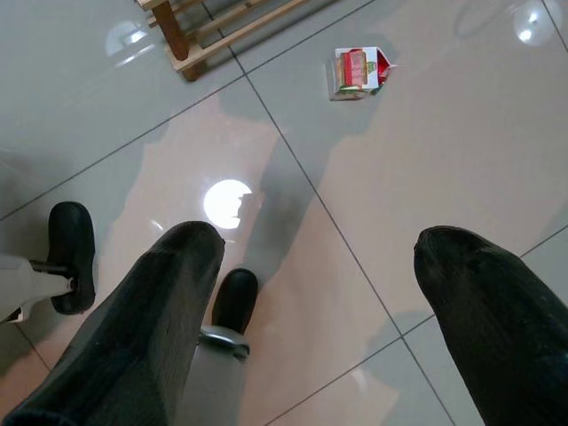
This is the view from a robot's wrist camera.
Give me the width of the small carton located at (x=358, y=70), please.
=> The small carton located at (x=358, y=70) has a width of 0.107 meters.
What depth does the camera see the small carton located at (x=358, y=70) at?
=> The distance from the camera to the small carton located at (x=358, y=70) is 0.606 meters.
